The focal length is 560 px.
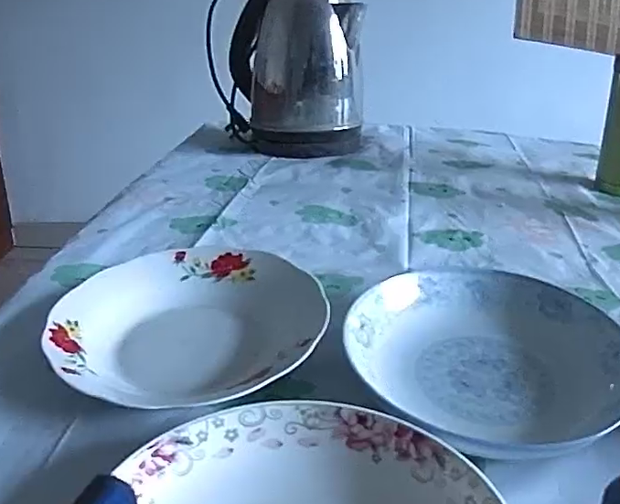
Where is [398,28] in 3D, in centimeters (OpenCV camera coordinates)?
(29.2, -79.1, 184.5)

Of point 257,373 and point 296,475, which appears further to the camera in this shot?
point 257,373

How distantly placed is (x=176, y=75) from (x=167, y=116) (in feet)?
0.555

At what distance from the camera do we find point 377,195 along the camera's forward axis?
23.77 inches

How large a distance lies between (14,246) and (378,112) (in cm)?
176.4

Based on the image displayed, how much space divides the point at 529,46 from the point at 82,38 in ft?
5.553

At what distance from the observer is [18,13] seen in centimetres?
198.8

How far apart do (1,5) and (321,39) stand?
2.025 meters

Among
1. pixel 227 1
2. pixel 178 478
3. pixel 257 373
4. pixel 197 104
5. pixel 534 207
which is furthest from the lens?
pixel 197 104

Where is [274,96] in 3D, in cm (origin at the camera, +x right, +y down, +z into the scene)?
(-5.0, -21.0, 73.6)

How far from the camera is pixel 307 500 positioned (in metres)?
0.233

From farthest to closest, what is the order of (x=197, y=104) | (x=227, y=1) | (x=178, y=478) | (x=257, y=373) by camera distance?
(x=197, y=104) > (x=227, y=1) > (x=257, y=373) > (x=178, y=478)

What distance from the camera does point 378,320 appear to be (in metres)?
0.341

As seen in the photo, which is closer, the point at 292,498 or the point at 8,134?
the point at 292,498

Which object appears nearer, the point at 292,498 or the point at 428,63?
the point at 292,498

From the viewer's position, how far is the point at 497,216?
55.1 centimetres

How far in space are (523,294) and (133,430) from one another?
26.6cm

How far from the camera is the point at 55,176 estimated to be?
7.504 feet

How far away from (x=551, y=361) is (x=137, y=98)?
2070 millimetres

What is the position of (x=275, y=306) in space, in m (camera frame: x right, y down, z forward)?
(-0.023, 0.036, 0.367)

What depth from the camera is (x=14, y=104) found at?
85.34 inches

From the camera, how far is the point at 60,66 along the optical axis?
206.9cm

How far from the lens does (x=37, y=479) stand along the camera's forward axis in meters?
0.243
